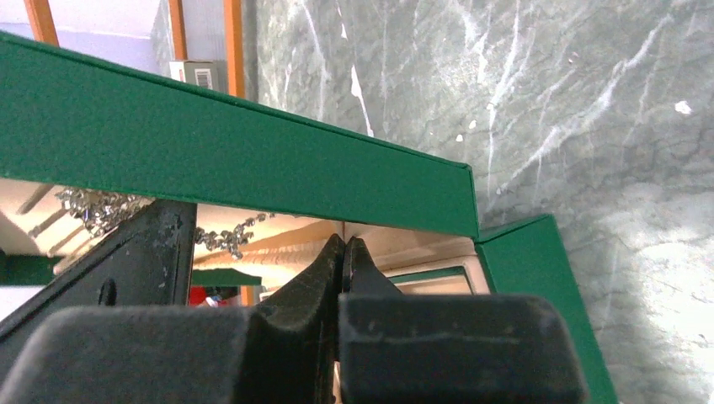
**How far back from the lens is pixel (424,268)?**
15.5 cm.

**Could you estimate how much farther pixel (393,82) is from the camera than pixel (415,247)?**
7.7 cm.

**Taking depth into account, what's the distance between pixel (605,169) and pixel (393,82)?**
12.8 cm.

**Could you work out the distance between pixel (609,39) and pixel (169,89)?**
15.3 cm.

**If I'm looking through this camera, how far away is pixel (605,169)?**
14.8 cm.

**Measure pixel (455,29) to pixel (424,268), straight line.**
12.2 cm.

